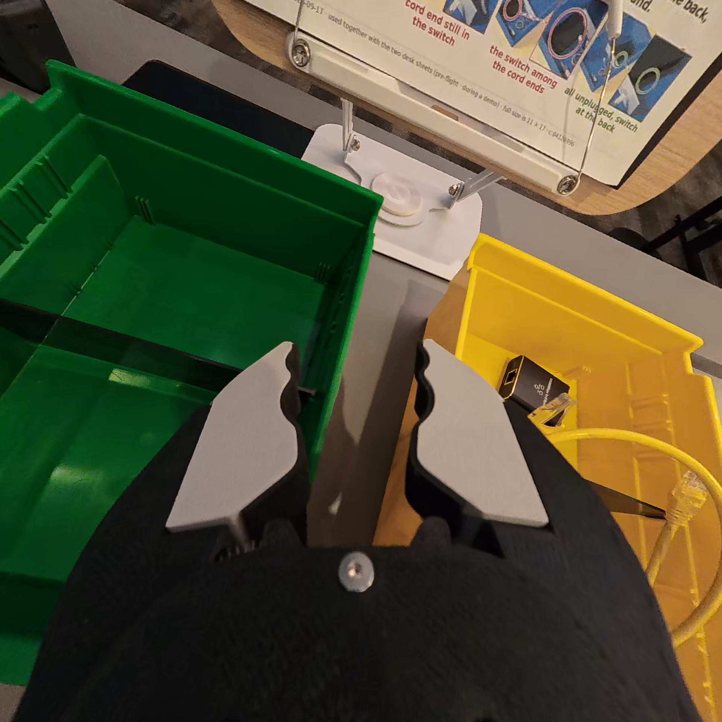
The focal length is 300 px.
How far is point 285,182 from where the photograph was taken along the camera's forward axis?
0.698 ft

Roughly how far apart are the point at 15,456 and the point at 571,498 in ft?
0.95

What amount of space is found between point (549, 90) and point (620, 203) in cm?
10.2

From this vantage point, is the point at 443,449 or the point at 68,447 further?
the point at 68,447

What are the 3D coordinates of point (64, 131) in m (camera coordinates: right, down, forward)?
(-0.186, -0.144, 0.191)

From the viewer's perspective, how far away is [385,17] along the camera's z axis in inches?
6.82

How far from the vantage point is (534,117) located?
0.19 m

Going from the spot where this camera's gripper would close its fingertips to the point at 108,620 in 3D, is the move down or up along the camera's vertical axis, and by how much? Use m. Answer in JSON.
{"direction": "down", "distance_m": 0.048}

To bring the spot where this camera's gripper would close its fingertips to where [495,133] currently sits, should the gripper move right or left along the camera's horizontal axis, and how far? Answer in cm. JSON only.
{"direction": "right", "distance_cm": 9.1}

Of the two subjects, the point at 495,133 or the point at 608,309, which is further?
the point at 608,309

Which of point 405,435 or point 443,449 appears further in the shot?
point 405,435

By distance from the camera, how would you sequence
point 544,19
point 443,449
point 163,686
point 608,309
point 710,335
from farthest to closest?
point 710,335 → point 608,309 → point 544,19 → point 443,449 → point 163,686

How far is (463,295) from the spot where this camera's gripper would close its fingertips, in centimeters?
10.4

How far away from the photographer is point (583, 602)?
0.163 feet

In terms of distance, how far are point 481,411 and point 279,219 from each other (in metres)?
0.22

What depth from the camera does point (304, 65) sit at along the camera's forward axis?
0.599 ft

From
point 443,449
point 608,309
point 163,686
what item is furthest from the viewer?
point 608,309

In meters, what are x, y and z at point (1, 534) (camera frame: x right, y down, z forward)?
(-0.208, 0.100, 0.175)

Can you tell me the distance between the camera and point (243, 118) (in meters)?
0.34

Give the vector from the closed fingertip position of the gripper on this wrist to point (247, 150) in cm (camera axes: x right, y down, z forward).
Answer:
(-7.3, -13.1, 5.3)

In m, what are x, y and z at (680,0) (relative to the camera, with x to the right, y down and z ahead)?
(0.168, -0.189, 0.159)

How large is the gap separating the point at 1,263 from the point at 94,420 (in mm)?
106

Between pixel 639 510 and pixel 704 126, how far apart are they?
0.858 ft

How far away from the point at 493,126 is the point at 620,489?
0.30 meters

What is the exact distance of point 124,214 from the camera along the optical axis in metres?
0.25

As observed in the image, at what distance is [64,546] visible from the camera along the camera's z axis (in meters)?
0.18

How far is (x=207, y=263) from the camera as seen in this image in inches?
10.51
